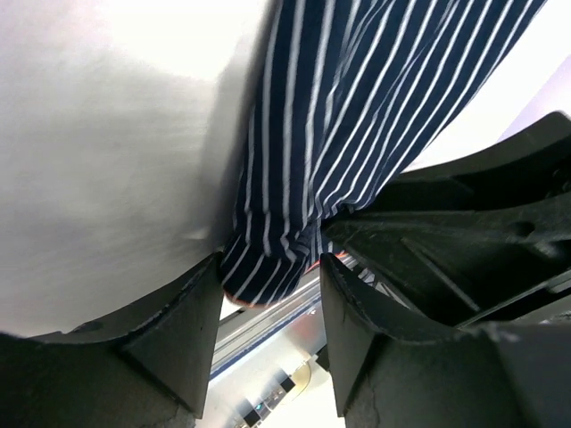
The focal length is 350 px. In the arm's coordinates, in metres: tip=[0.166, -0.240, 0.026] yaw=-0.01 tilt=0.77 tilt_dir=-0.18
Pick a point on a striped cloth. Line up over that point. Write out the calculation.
Striped cloth: at (366, 78)
Going straight down, the gripper lands at: (271, 258)
Gap right in the picture ≈ 0.042 m
Gap up in the picture ≈ 0.067 m
Picture right, in the arm's axes = (cos(yaw), sin(yaw)) = (cos(-0.01), sin(-0.01)) = (1.000, -0.010)
Picture up, in the arm's axes = (-sin(yaw), cos(yaw)) = (0.010, 1.000)
Move = gap right · picture right + gap up · picture up = 0.042 · (1.000, -0.010) + 0.067 · (0.010, 1.000) = (0.043, 0.067) m
Goal = tip + move = (0.166, -0.240) + (0.043, 0.067) = (0.209, -0.173) m
Length of the move = √(0.043² + 0.067²) = 0.080 m
Lined up to begin with (within 0.02 m)? 0.080 ≥ 0.02, so no
